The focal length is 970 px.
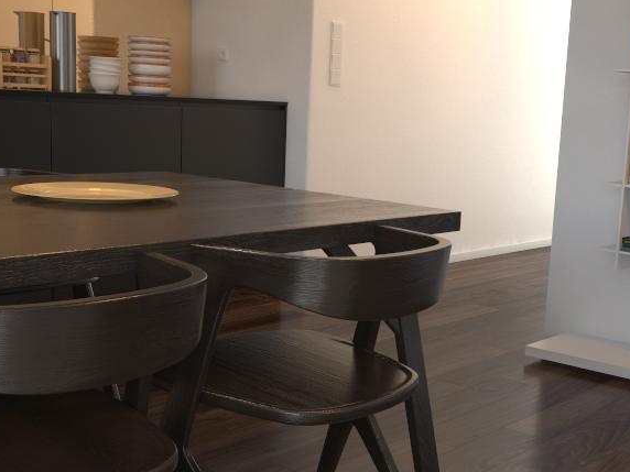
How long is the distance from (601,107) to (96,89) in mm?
2290

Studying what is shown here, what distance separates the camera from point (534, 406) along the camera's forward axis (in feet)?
9.86

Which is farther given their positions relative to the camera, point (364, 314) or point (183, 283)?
point (364, 314)

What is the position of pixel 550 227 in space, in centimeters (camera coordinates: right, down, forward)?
(160, -6, 654)

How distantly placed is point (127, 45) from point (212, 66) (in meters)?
0.44

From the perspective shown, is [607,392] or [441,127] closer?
[607,392]

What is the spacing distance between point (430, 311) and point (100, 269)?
114 inches

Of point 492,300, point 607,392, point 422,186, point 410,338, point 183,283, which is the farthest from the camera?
point 422,186

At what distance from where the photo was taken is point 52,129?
12.6ft

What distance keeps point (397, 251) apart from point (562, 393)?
1.41 m

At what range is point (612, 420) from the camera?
288cm

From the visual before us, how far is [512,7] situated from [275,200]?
394 cm

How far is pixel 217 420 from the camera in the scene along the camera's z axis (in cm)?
280

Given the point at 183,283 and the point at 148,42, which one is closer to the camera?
the point at 183,283

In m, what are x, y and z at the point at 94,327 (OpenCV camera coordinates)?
(-0.27, 0.11, 1.23)

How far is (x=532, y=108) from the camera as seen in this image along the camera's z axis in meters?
6.16

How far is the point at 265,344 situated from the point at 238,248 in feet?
1.16

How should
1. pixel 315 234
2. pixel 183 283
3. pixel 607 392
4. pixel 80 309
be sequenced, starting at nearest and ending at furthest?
pixel 80 309, pixel 183 283, pixel 315 234, pixel 607 392

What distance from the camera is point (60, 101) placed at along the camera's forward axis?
3879mm

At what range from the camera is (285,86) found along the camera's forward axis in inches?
187

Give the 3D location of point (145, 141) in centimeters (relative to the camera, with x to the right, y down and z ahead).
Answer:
(-70, -39, 417)

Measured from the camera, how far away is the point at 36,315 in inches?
46.4

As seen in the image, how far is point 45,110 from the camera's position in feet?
12.5
